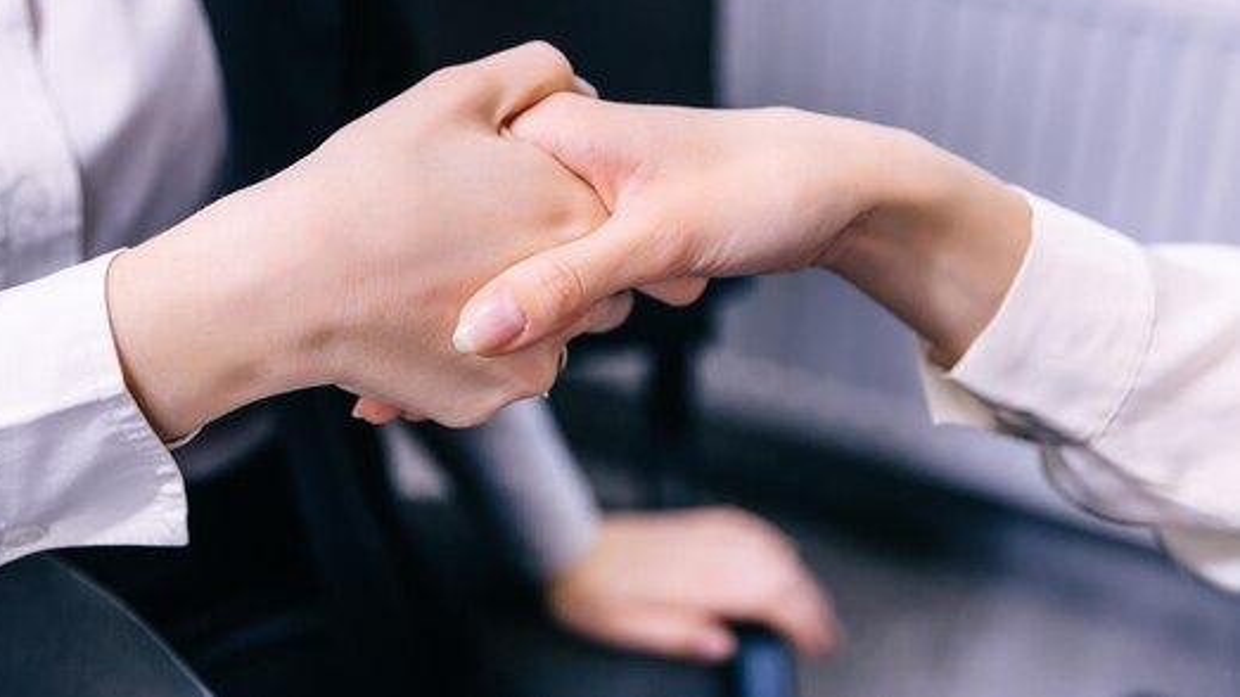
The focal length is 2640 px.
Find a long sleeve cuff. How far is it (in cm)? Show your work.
Location: (1056, 337)
Endpoints: (989, 427), (1127, 238)
Size in pixels = √((1127 − 989)² + (427 − 238)²) = 234 px
True size ≈ 9.0 cm
Distance from the camera = focal length × true size / size in pixels = 2640 × 9.0 / 234 = 101.5 cm
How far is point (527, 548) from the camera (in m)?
1.256
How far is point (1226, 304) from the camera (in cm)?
102.4
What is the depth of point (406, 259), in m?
0.941
